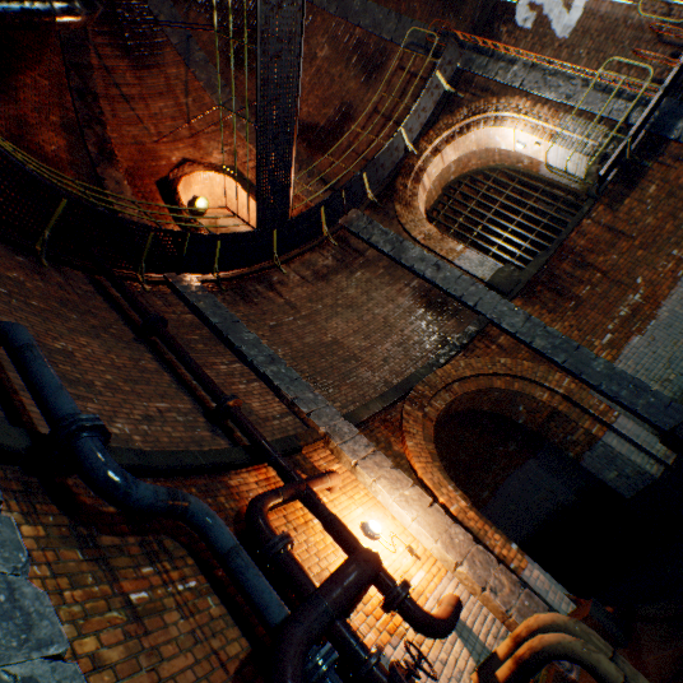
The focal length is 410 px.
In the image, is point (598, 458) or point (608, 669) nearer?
point (608, 669)

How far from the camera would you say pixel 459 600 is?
4.47m

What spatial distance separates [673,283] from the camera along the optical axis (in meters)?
9.16

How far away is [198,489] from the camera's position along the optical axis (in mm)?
4059

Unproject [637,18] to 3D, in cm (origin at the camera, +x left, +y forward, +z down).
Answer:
(-646, 946, -704)

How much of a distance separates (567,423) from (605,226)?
16.0 ft

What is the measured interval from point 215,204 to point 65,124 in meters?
4.14

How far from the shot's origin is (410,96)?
41.5 feet

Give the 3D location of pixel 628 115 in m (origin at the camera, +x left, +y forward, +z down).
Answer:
(-6.47, 9.66, -5.08)

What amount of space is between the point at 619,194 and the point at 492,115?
12.9 feet

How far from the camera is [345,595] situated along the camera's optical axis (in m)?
2.52

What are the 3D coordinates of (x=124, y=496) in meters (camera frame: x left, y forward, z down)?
(1.39, 2.52, 0.99)

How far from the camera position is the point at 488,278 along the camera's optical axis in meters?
10.3

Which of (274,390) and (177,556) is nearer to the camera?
(177,556)

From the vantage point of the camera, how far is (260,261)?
10.6m

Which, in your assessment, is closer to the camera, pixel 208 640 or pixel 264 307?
pixel 208 640

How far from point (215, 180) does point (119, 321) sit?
7.42 metres

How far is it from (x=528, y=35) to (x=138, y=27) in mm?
10496

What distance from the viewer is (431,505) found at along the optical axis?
6.11 m

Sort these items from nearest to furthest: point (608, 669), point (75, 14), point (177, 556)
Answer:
point (177, 556), point (608, 669), point (75, 14)

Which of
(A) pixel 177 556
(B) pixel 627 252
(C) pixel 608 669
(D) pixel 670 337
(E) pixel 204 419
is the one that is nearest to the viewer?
(A) pixel 177 556

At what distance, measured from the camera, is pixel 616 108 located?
9.79 m

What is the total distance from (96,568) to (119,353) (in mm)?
3720
